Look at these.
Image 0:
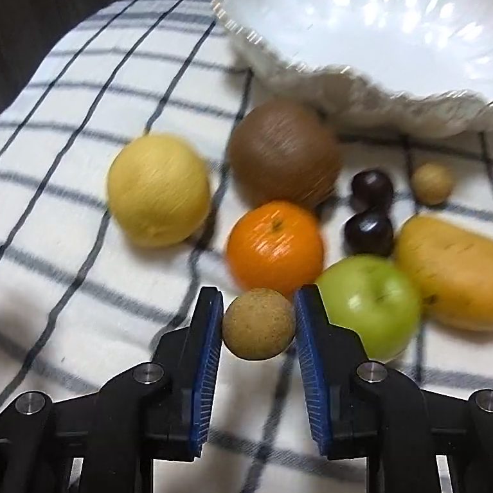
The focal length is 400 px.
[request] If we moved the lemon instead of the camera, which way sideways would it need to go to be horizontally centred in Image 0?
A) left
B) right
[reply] B
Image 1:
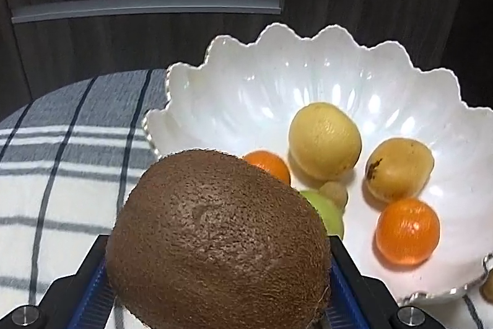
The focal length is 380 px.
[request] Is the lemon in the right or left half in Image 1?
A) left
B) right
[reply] B
